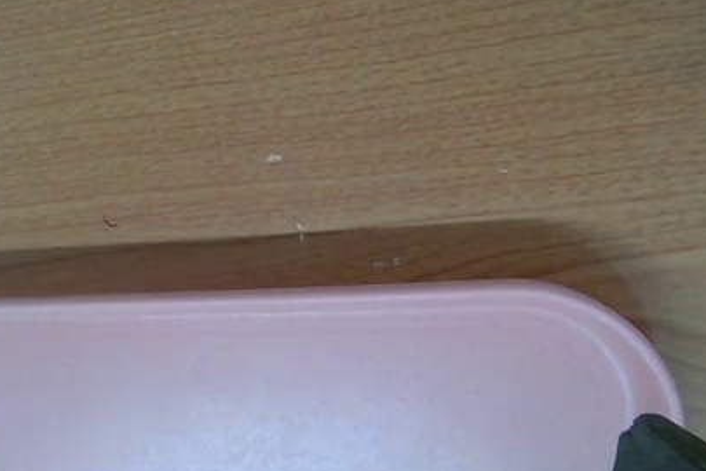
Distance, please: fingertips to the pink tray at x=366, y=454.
9.5 centimetres

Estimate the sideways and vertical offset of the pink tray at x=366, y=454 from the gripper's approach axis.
right: 2.0 centimetres, down: 6.8 centimetres

